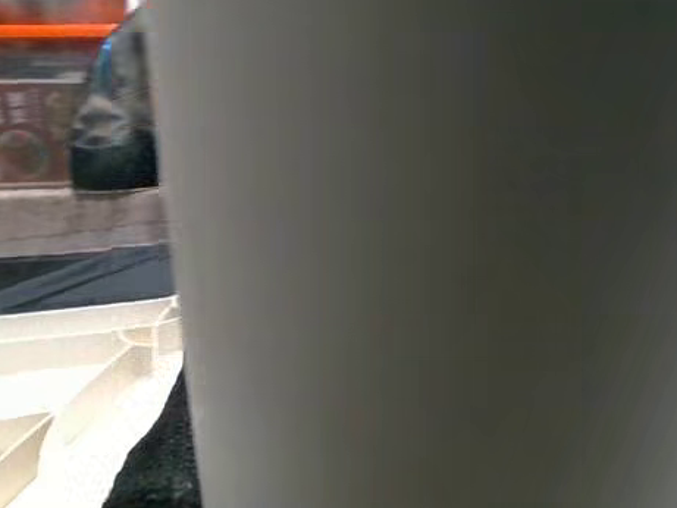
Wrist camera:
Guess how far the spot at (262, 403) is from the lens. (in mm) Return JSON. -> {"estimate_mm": 54}
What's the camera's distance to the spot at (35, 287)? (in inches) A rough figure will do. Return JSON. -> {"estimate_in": 27}
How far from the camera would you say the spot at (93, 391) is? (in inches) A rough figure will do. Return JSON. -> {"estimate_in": 17}
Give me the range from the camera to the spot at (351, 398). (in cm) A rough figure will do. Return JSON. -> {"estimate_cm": 5}
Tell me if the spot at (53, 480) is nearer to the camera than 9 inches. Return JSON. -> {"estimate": false}
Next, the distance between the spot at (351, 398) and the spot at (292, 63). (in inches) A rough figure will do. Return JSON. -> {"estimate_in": 1}
